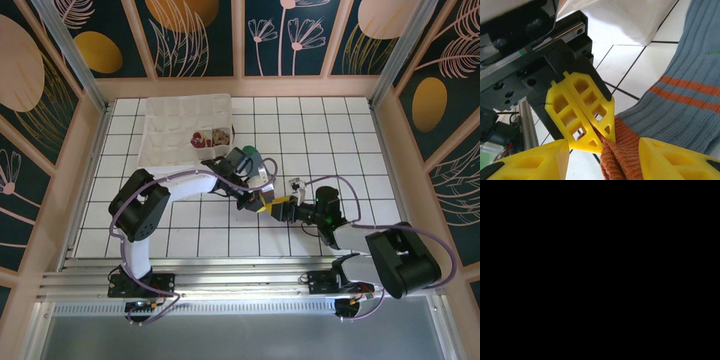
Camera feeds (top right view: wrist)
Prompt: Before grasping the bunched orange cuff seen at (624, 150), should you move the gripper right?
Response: Yes

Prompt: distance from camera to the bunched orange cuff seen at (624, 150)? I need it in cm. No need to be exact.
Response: 10

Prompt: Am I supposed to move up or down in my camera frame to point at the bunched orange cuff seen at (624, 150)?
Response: down

